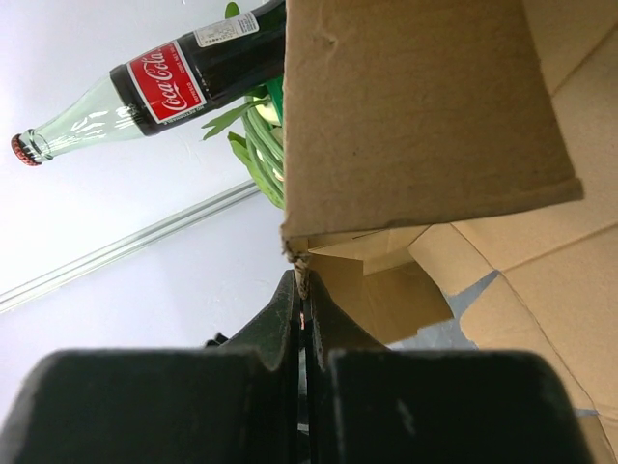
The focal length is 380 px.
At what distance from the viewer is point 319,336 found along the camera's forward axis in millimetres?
85

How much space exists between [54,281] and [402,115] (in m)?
0.981

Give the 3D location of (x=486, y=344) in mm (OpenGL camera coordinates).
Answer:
(107, -67, -225)

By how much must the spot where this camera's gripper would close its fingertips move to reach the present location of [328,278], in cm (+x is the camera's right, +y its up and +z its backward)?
(1.4, -0.8, -6.2)

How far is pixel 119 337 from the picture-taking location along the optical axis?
0.819m

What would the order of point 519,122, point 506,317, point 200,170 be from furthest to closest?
point 200,170 → point 506,317 → point 519,122

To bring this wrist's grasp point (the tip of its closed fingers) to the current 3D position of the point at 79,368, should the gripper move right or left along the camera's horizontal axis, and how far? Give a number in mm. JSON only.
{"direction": "left", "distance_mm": 18}

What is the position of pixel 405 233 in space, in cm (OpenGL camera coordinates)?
(5.9, -0.1, -22.7)

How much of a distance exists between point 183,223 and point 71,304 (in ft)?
1.006

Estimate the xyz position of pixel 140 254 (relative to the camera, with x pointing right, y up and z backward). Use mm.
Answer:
(-390, -52, -879)

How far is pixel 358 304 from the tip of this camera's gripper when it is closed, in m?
0.085

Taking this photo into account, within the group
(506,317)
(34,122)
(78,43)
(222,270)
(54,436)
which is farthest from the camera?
(222,270)

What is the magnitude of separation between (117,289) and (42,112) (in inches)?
17.46

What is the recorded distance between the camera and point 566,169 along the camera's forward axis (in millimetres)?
79

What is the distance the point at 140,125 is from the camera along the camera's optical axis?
1.024 ft

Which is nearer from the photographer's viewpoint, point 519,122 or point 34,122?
point 519,122

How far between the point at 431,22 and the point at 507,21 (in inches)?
0.70

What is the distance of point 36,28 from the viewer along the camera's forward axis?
1.430 feet

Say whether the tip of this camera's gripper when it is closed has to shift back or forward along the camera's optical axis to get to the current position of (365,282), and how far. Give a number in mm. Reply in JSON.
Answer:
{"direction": "forward", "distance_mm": 80}

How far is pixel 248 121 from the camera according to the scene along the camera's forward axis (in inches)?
18.61

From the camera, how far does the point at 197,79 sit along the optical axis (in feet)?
0.991

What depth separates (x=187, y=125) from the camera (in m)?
0.662

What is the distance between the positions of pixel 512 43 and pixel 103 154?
0.694 meters

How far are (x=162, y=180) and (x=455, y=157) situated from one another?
772 mm

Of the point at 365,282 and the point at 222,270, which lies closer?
the point at 365,282

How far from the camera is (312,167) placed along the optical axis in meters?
0.086

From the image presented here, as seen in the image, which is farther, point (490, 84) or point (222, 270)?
point (222, 270)
